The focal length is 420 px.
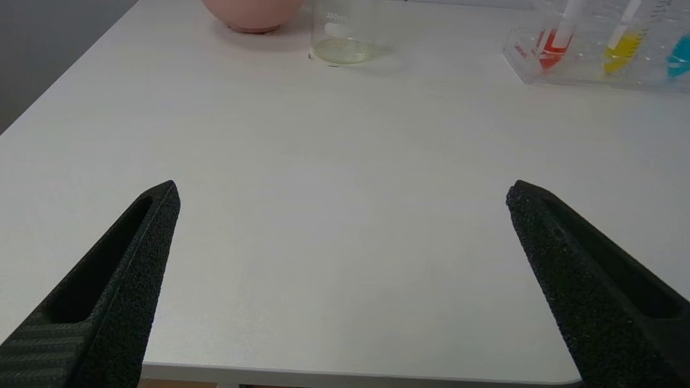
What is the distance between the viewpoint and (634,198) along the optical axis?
13.62 inches

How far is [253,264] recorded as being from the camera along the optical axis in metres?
0.261

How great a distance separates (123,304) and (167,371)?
0.160m

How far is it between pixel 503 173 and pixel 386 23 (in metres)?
0.313

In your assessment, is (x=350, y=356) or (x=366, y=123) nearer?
(x=350, y=356)

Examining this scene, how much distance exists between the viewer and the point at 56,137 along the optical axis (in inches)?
13.24

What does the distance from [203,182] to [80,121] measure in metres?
0.147

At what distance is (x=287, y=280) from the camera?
25.4 cm

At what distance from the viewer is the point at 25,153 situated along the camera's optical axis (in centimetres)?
31.8

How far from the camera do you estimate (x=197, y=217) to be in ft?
0.935

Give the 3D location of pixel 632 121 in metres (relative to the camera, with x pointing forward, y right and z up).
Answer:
(0.435, 0.282, 0.071)

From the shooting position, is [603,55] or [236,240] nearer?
[236,240]

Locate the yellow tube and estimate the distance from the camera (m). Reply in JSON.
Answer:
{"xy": [625, 38], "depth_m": 0.480}

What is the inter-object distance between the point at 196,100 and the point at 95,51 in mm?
171

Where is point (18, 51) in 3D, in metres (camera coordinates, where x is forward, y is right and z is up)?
(0.715, -0.591, 0.258)

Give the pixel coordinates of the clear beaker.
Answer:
(342, 27)

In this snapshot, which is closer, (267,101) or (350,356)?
(350,356)

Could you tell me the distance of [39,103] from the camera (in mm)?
368

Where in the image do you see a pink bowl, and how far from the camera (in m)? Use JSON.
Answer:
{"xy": [252, 0], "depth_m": 0.468}

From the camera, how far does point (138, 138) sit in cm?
34.3
